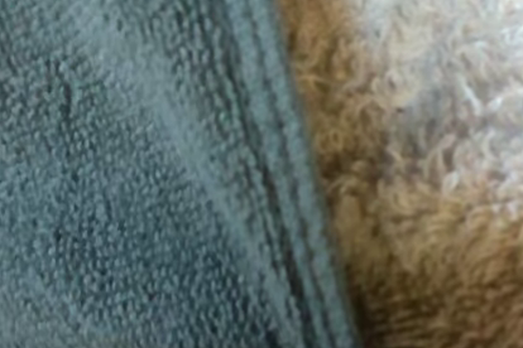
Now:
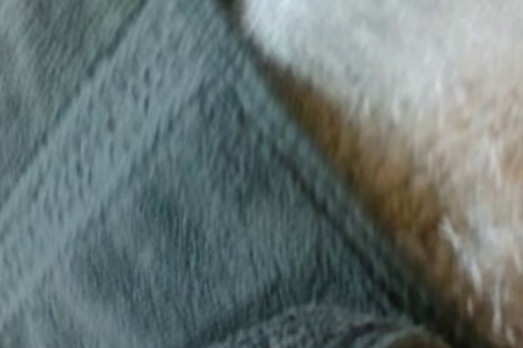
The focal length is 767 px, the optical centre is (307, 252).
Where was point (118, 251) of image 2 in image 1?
out of view
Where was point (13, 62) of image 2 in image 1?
out of view
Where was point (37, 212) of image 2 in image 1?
out of view
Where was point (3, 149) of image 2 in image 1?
out of view
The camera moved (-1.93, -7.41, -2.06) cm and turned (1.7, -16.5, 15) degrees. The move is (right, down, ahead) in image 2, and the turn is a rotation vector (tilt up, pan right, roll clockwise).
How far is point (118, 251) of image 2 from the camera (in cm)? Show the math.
Same point in image 1: out of view, so can't triangulate
Depth ≈ 16.1 cm
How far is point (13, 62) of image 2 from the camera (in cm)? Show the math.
Same point in image 1: out of view, so can't triangulate
Depth ≈ 17.7 cm
